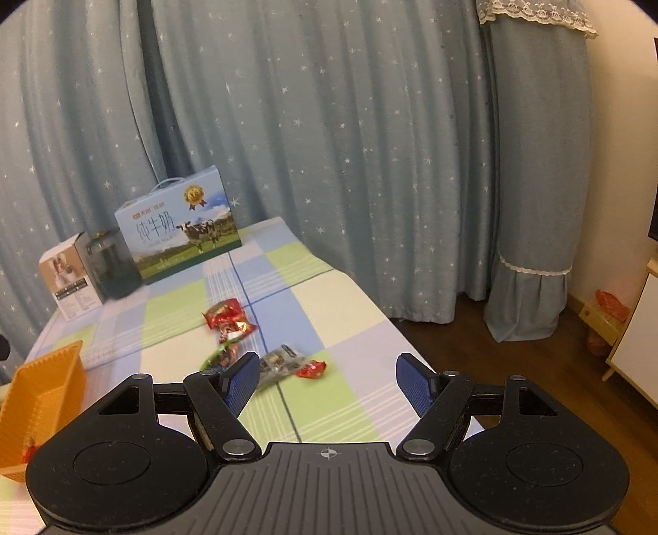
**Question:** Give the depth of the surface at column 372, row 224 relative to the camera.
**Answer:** 46.9 in

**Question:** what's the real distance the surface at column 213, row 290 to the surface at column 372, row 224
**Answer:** 30.2 in

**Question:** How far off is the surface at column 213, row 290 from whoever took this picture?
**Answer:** 23.2 in

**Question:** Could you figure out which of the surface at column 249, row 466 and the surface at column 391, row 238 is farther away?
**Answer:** The surface at column 391, row 238

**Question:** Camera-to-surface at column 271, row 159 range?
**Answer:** 33.8 in

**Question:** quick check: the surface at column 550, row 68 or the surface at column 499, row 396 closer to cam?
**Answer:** The surface at column 499, row 396

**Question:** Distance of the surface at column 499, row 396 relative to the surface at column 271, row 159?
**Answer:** 35.8 in

